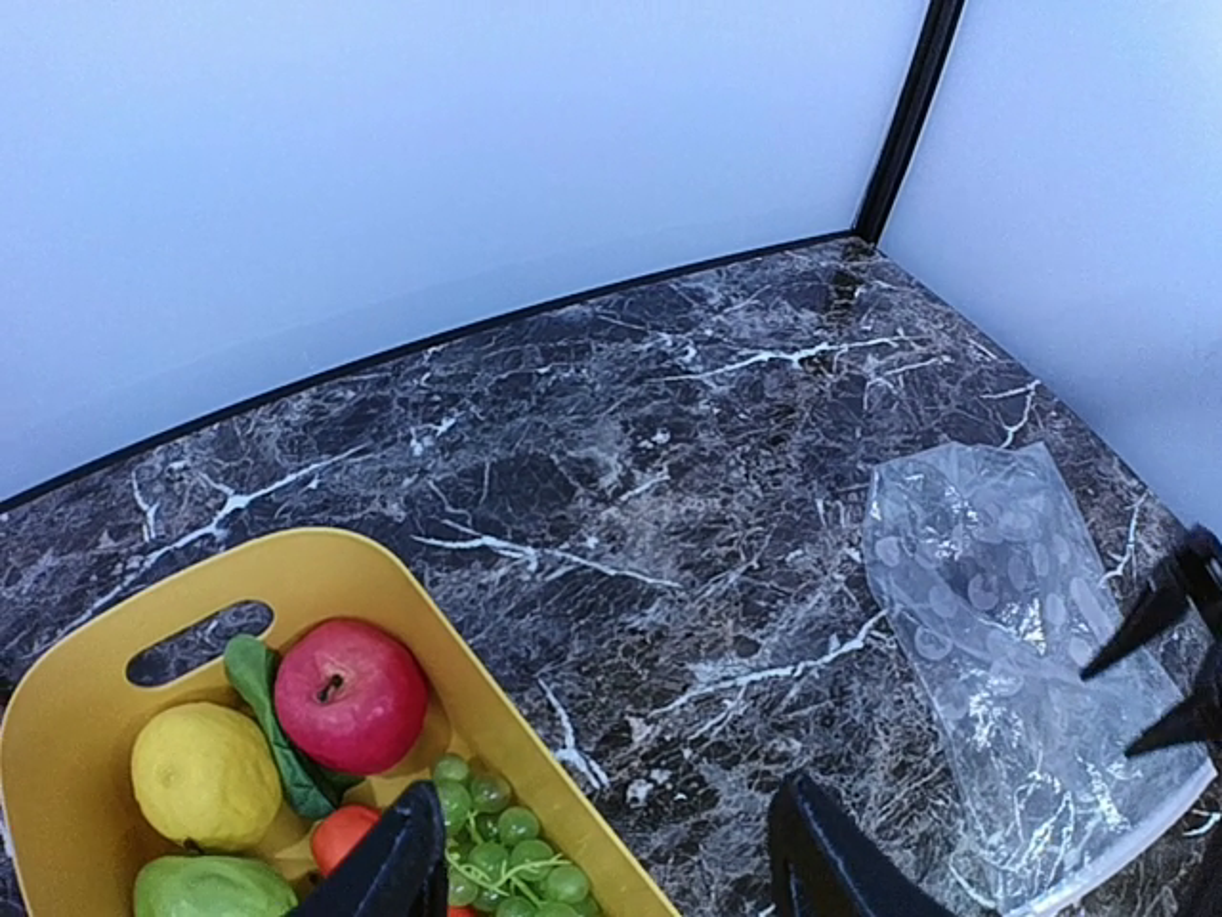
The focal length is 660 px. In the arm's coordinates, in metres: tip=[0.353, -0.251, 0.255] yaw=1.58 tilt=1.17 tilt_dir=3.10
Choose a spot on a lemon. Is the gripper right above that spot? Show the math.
Lemon: at (205, 778)
Going straight down, the gripper lands at: (551, 897)
Gap right in the image ~ -0.153 m
Gap up in the image ~ 0.029 m
Image right, in the arm's axes = (cos(yaw), sin(yaw)) = (cos(1.58), sin(1.58)) = (-0.009, 1.000)
Image up, in the arm's axes = (-sin(yaw), cos(yaw)) = (-1.000, -0.009)
Move = gap right * image right + gap up * image up = -0.153 * (-0.009, 1.000) + 0.029 * (-1.000, -0.009) = (-0.028, -0.153) m
Goal = tip + move = (0.353, -0.251) + (-0.028, -0.153) = (0.325, -0.404) m
Distance to move = sqrt((-0.028)**2 + (-0.153)**2) = 0.156 m
Lined up (within 0.02 m)? 0.156 >= 0.02, so no
